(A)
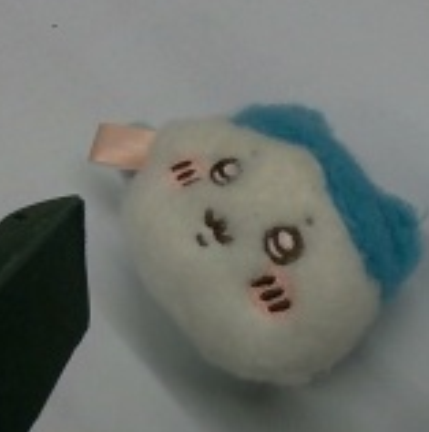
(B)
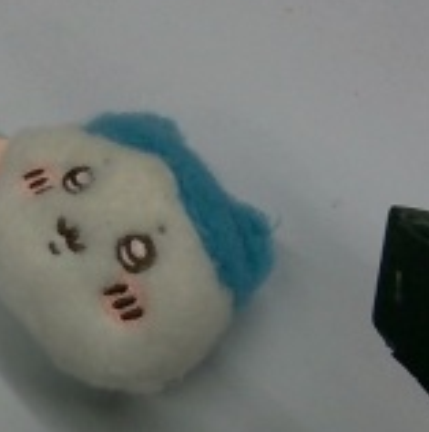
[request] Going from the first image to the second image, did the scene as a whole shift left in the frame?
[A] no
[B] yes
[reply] [B]
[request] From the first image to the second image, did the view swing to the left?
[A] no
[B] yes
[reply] [A]
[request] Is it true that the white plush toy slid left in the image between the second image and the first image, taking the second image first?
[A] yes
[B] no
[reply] [B]
